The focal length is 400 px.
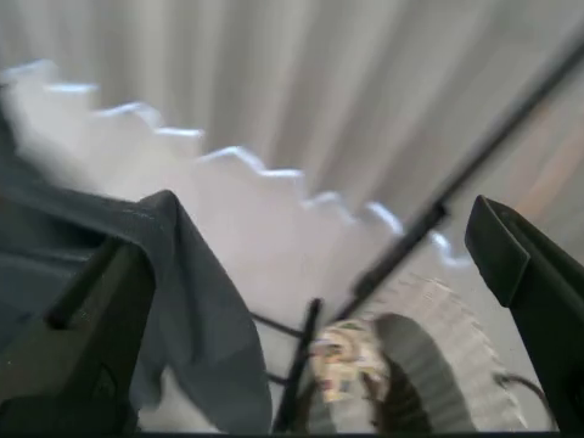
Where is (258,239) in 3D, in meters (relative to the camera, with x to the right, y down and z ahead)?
(-0.112, 0.067, 1.315)

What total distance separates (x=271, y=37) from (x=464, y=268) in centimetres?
106.8

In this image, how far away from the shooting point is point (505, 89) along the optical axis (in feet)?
3.246

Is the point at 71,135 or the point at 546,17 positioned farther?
the point at 71,135

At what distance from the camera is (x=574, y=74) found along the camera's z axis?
3.005ft

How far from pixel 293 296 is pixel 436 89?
722mm

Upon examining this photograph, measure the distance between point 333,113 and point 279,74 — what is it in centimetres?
20.2

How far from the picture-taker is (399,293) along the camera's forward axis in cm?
88.2

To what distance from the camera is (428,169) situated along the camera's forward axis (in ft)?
4.093

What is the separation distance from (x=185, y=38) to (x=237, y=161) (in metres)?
0.458

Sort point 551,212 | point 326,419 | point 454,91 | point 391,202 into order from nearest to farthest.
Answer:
point 326,419, point 454,91, point 551,212, point 391,202

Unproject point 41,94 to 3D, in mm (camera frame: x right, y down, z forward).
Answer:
(-907, -453, 1410)

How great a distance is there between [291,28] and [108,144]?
0.763 metres

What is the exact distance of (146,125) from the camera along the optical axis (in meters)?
1.466

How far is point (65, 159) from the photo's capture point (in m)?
1.288

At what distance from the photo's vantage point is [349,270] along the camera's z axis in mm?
1340

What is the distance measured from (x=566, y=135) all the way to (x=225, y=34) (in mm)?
969

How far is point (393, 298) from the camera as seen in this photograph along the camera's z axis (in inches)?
35.46

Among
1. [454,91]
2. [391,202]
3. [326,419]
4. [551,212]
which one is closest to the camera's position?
[326,419]

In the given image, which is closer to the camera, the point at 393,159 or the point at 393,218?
the point at 393,159

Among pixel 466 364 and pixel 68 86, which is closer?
pixel 466 364

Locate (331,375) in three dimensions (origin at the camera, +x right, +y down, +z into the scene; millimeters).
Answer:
(66, 259, 649)

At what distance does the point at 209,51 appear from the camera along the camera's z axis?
1180mm
